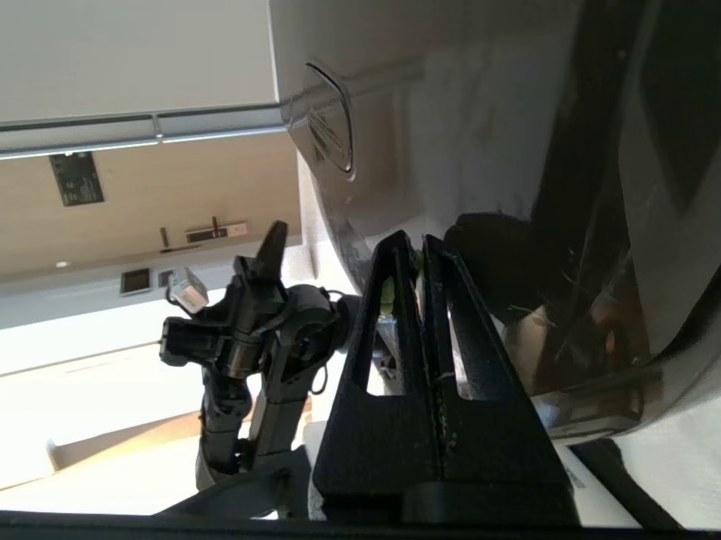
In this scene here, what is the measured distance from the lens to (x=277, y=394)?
0.640 meters

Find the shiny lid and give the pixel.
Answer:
(488, 112)

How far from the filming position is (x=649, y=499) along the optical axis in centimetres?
34.9

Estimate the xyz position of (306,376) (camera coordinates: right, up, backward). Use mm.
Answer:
(-72, -141, -641)

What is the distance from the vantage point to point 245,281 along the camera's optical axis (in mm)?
573

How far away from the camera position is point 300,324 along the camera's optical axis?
59.4cm

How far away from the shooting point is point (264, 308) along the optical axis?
0.564m

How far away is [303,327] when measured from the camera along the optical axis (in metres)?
0.598

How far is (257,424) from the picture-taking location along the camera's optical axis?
2.193 ft

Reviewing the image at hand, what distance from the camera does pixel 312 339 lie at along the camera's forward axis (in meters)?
0.615
